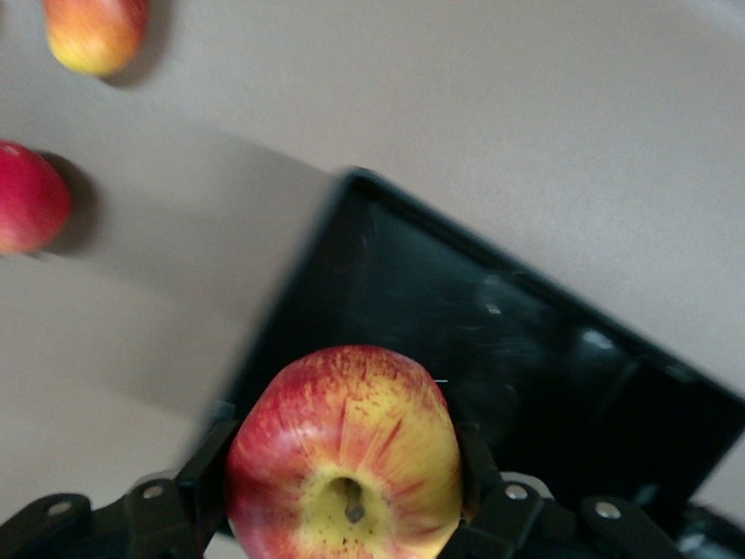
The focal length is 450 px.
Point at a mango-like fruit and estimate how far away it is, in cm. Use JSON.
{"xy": [94, 34], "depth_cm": 29.3}
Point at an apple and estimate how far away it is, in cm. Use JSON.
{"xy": [343, 454], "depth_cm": 12.1}
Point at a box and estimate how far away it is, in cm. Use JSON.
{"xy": [513, 360], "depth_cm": 41.6}
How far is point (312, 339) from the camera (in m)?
0.405
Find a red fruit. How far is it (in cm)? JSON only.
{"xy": [29, 198], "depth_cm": 30.7}
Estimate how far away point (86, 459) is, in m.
0.428
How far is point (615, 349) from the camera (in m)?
0.417
